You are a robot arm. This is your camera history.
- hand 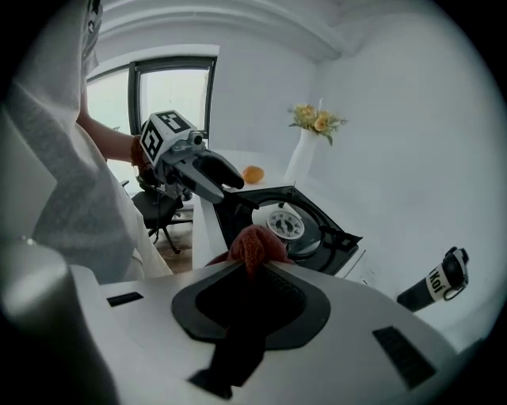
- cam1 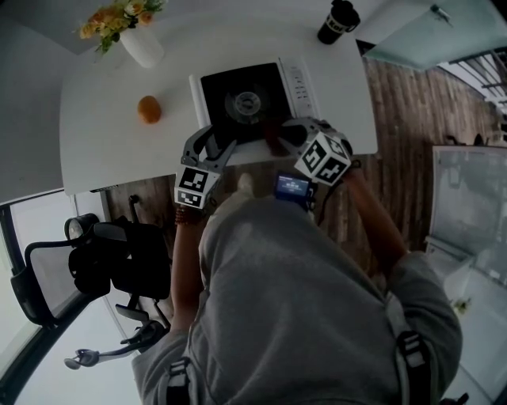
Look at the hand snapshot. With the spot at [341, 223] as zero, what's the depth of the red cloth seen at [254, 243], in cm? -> Roughly -26.2 cm
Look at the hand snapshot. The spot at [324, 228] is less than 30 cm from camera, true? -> Yes
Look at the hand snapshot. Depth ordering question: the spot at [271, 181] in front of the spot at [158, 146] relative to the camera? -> No
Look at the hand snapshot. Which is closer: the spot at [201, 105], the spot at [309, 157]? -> The spot at [309, 157]
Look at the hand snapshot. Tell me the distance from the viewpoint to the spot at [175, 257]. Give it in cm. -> Roughly 93.1 cm
